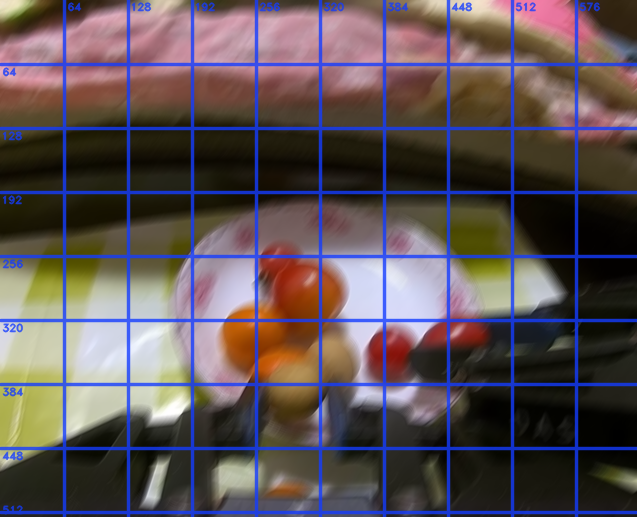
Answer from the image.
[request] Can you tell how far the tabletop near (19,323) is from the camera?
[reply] 7.9 inches
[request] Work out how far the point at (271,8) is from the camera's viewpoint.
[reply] 9.9 inches
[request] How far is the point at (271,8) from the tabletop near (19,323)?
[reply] 11.6 inches
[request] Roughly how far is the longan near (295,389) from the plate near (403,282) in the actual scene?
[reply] 5.6 inches
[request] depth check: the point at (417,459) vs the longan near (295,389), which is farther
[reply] the longan near (295,389)
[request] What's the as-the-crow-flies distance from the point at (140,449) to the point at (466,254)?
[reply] 11.4 inches
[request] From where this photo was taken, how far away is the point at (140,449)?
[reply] 3.1 inches
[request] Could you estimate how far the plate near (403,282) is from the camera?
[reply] 10.3 inches
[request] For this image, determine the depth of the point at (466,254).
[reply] 12.1 inches
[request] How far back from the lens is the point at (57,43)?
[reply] 7.9 inches
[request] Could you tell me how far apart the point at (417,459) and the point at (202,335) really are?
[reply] 6.0 inches
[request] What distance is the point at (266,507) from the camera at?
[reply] 2.2 inches
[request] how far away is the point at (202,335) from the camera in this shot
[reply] 7.8 inches
